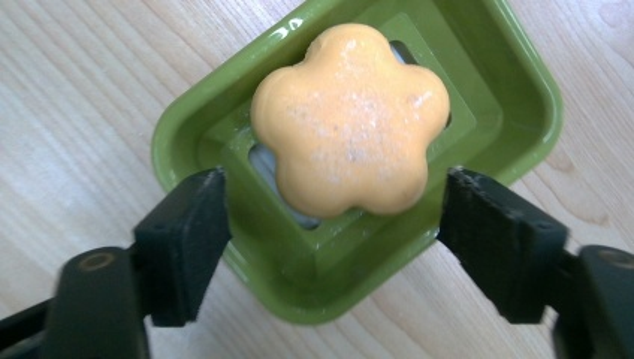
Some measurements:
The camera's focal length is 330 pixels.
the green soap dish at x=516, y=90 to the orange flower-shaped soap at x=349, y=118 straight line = 3 in.
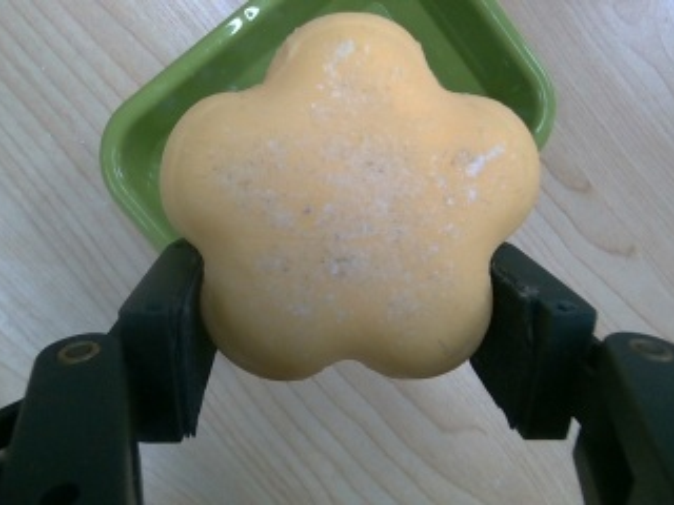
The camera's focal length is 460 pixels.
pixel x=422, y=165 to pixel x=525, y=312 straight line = 1 in.
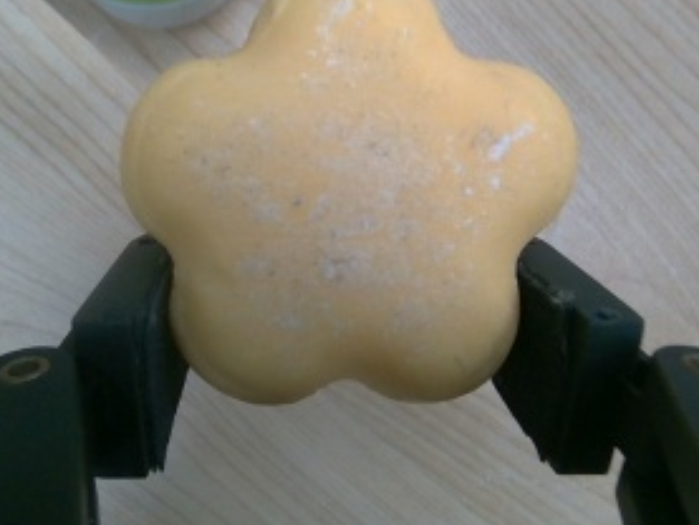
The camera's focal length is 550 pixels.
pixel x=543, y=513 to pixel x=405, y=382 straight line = 5 in.
